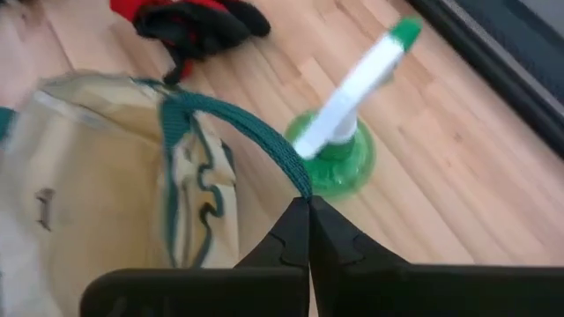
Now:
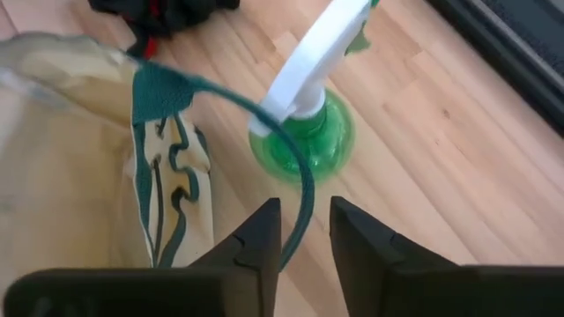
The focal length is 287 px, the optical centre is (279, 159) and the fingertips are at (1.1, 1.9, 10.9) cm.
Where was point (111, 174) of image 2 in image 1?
[147, 186]
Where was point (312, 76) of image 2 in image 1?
[350, 110]
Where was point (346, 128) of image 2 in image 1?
[368, 150]
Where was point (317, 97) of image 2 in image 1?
[351, 126]
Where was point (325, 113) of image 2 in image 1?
[354, 138]
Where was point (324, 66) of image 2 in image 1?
[360, 102]
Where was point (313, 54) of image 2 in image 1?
[353, 93]
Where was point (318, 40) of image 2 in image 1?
[358, 82]
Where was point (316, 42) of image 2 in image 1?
[357, 84]
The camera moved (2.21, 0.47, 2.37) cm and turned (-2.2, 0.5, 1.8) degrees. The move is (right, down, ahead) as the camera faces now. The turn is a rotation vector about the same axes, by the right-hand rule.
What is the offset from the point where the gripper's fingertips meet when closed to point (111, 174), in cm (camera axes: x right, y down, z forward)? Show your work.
Same point in image 1: (147, 186)
Lens distortion: small
Without the rotation = (147, 186) rotated by (2.2, -0.5, -1.8) degrees = (145, 179)
Shift in x = 145 - 111 = 34 px
Pixels from centre = 145 - 279 = -134 px
Depth = (focal length · move right - pixels from centre · move ahead) / shift = (287 · 2.21 - (-134) · 2.37) / 34 = (634.27 - (-317.58)) / 34 = 951.85 / 34 = 28.0 cm
Right of the camera ≈ -16.6 cm
Down from the camera ≈ 1.5 cm
Offset = (right, down, depth) - fingertips = (-16.6, 1.5, 28.0) - (1.1, 1.9, 10.9) = (-17.7, -0.4, 17.1) cm
Would the fingertips close on that exact spot? no
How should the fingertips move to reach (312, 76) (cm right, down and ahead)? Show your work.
Same point in image 1: (350, 110)
Lens distortion: small
Without the rotation = (350, 110) rotated by (2.2, -0.5, -1.8) degrees = (346, 97)
Shift in x = 346 - 312 = 34 px
Pixels from centre = 346 - 279 = 67 px
Depth = (focal length · move right - pixels from centre · move ahead) / shift = (287 · 2.21 - 67 · 2.37) / 34 = (634.27 - 158.79) / 34 = 475.48 / 34 = 14.0 cm
Right of the camera = (x - centre x) · depth / focal length = (312 - 279) · 14.0 / 287 = 1.6 cm
Down from the camera = (y - centre y) · depth / focal length = (76 - 159) · 14.0 / 287 = -4.0 cm
Offset = (right, down, depth) - fingertips = (1.6, -4.0, 14.0) - (1.1, 1.9, 10.9) = (0.5, -5.9, 3.1) cm
Would the fingertips close on that exact spot? no
